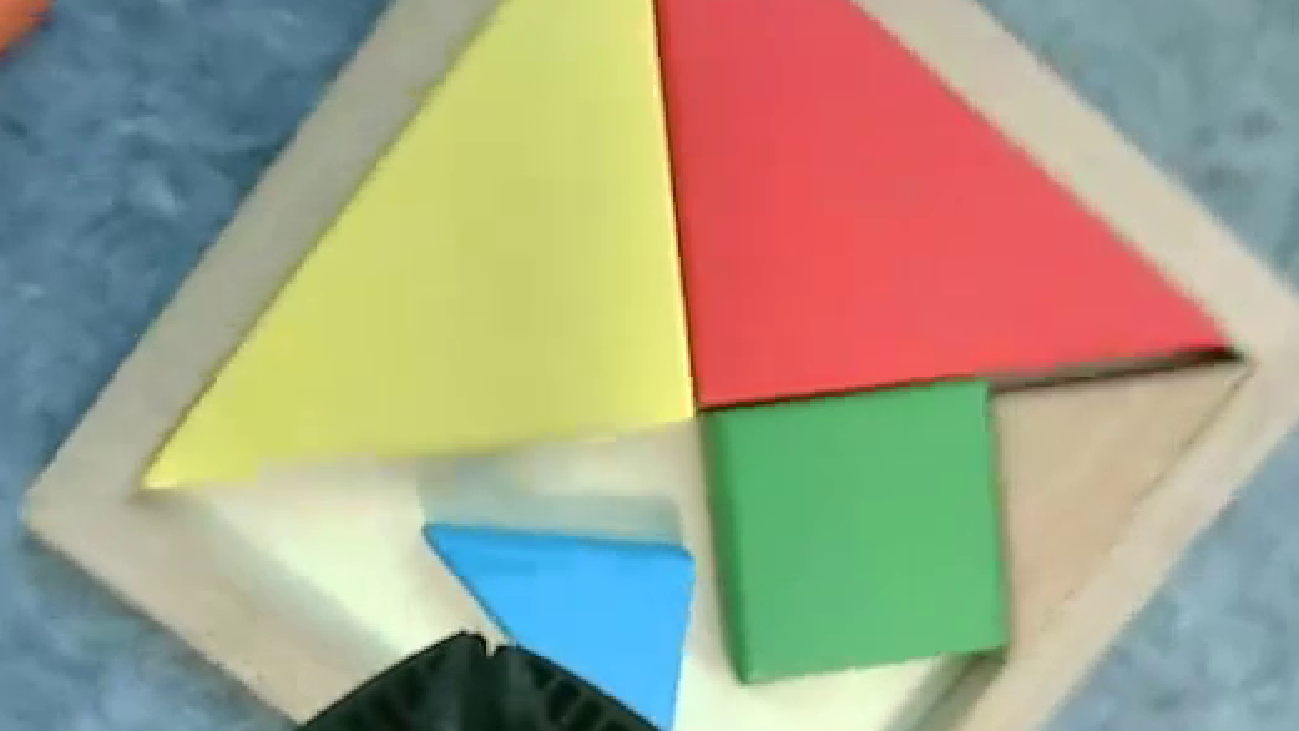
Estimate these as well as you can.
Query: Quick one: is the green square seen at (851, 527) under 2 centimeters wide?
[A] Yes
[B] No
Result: [B] No
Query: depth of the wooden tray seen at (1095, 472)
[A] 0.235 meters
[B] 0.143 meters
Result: [B] 0.143 meters
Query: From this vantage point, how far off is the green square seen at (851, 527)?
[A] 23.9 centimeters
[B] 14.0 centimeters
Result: [B] 14.0 centimeters
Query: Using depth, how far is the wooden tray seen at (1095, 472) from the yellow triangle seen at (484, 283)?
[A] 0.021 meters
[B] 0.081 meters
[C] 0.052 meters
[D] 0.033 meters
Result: [B] 0.081 meters
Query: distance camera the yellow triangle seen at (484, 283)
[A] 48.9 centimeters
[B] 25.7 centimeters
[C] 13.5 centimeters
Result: [C] 13.5 centimeters
